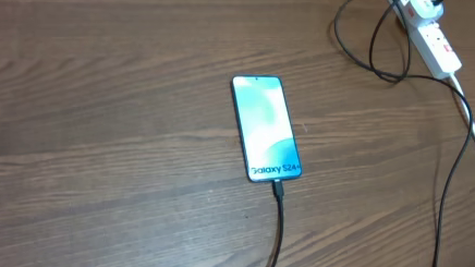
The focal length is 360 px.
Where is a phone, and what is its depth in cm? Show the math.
Pixel: (271, 157)
Edges: (239, 131), (290, 122)
Apparent size = √((290 − 239)² + (131 − 122)²) = 52 px
Physical size ≈ 7.5 cm
Distance from the camera = focal length × physical size ÷ apparent size = 360 × 7.5 ÷ 52 = 51.9 cm
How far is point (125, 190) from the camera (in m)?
0.41
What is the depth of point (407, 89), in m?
0.62
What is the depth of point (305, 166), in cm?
49.7
